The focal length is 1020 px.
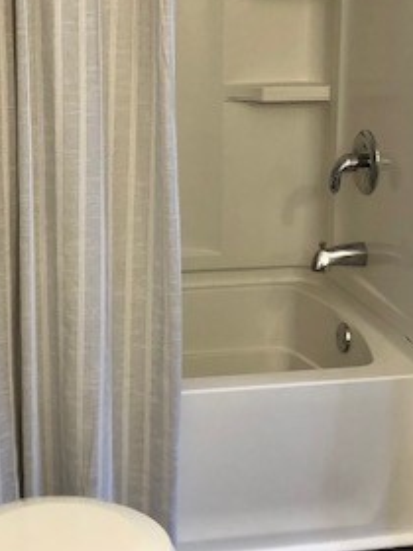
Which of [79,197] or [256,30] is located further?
[256,30]

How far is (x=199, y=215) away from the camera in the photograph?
3.28m

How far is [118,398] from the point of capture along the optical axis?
236 centimetres

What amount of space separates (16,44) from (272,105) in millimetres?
1328

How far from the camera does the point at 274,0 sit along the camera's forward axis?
3143 mm

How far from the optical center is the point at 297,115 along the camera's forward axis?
3.24 metres

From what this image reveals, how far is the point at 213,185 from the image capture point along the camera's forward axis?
128 inches

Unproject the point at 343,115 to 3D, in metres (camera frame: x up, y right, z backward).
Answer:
(0.49, 0.41, -3.10)

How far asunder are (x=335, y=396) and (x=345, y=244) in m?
0.57

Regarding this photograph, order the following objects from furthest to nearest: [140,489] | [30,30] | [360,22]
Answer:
[360,22] → [140,489] → [30,30]

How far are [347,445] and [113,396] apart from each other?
629 millimetres

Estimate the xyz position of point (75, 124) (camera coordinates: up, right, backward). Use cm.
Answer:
(31, -27, -208)

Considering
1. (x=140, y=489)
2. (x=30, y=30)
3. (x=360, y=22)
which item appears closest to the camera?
(x=30, y=30)

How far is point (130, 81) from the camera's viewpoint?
218 cm

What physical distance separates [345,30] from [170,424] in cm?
136

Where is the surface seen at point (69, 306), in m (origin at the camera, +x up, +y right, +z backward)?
(-0.06, -0.29, -2.19)

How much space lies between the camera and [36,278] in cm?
218

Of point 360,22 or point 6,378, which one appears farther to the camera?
point 360,22

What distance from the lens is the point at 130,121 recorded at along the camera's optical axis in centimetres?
220

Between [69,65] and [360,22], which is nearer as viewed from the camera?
[69,65]

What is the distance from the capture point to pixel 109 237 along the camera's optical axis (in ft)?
7.31

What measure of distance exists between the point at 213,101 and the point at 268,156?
10.0 inches

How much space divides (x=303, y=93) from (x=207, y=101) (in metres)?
0.30
